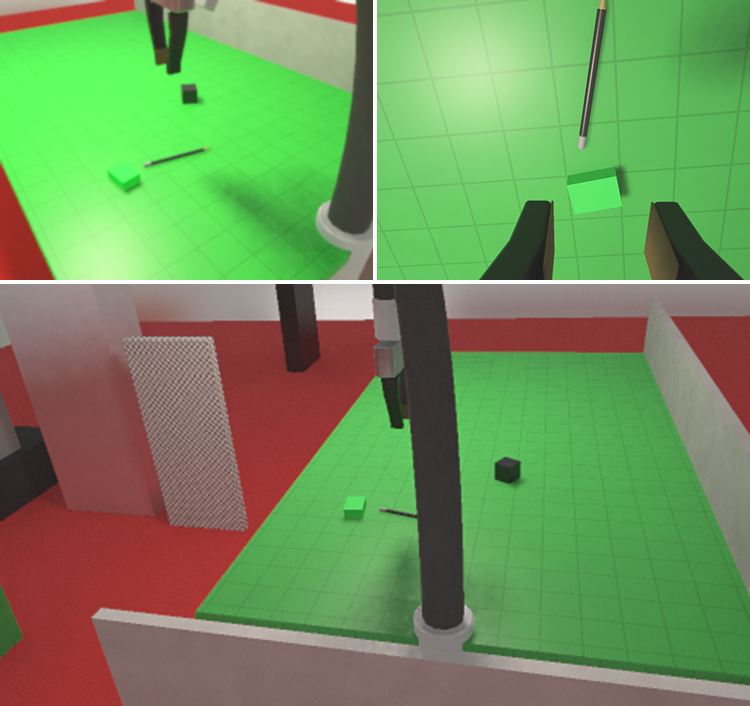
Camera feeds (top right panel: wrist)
As viewed from the wrist camera, by how much is the pen at column 592, row 73 above or below the gripper's line (inches)?
Target offset 0.7 inches up.
By how much should the gripper move forward to bring its tips level with the block at column 594, row 191 (inches)?
About 6.9 inches.
Is the pen at column 592, row 73 still farther away than 13 inches along the line the tool tip is pointing? True or false?
false
